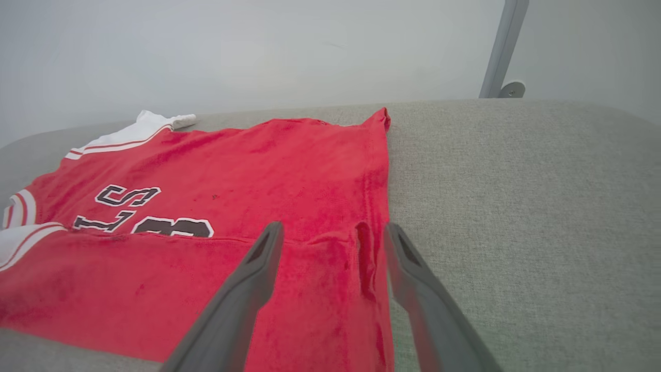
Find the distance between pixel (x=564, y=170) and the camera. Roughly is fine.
20 centimetres
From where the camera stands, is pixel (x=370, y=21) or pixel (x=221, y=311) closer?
Pixel (x=221, y=311)
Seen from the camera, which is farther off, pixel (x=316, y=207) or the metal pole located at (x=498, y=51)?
The metal pole located at (x=498, y=51)
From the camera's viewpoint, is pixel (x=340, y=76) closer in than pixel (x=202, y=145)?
No
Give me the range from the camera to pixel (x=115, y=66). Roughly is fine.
49 centimetres
